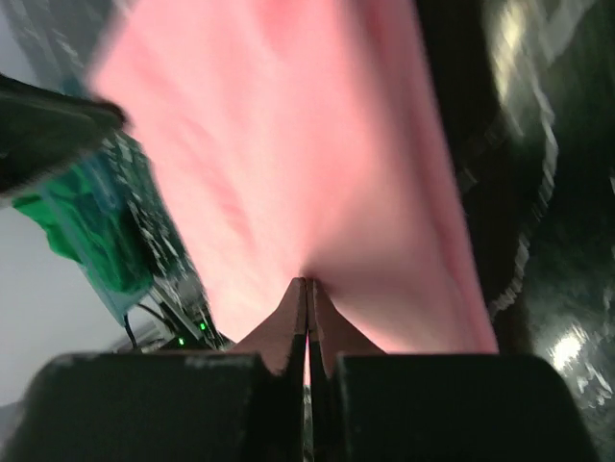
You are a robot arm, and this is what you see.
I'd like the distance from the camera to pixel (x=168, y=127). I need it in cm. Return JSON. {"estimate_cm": 19}
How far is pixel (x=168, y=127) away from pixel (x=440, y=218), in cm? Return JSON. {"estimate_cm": 15}
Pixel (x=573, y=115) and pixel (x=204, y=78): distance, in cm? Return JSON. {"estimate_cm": 13}
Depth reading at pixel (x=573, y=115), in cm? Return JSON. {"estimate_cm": 8}
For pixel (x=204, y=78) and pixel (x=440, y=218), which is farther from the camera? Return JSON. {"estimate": "pixel (x=204, y=78)"}
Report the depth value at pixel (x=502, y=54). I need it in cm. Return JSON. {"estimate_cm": 9}
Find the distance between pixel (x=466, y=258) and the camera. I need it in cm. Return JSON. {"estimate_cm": 12}
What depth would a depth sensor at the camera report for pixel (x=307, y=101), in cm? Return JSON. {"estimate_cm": 12}
